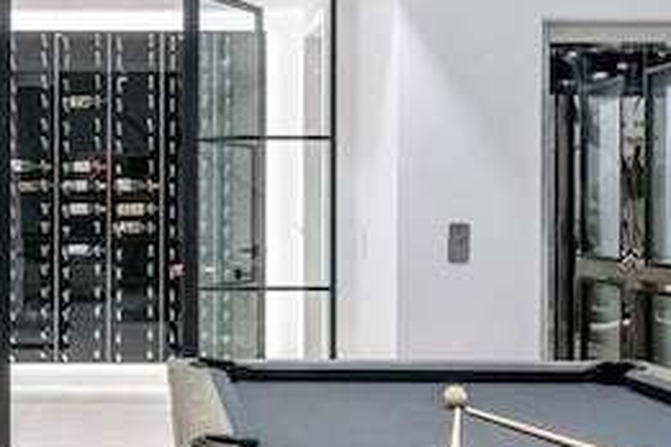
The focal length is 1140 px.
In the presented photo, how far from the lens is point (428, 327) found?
461 centimetres

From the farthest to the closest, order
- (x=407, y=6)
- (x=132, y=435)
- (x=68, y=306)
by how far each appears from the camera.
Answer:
(x=68, y=306) > (x=132, y=435) > (x=407, y=6)

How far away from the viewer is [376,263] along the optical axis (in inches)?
198

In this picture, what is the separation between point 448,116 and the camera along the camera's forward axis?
15.1 feet

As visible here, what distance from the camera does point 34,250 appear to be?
6.45 metres

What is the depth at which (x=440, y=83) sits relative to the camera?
460 centimetres

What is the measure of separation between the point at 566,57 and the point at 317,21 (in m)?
1.37

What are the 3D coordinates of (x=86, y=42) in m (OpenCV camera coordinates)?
(-1.42, -1.04, 6.34)

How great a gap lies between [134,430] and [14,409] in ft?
2.56

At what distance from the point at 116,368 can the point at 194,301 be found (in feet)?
4.03

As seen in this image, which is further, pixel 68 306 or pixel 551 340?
pixel 68 306

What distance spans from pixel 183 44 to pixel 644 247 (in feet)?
7.51

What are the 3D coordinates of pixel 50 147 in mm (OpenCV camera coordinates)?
(-1643, -438, 6407)

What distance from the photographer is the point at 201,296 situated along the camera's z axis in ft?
18.5

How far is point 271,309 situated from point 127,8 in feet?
6.50

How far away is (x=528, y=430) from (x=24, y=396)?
4247 mm

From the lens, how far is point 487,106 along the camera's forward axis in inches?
182

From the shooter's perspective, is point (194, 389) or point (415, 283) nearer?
point (194, 389)

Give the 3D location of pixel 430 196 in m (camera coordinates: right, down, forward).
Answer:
(0.36, -0.11, 4.59)

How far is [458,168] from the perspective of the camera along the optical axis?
181 inches

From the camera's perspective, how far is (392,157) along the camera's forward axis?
466 cm

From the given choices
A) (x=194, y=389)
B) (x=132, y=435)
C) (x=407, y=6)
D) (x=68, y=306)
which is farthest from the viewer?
(x=68, y=306)
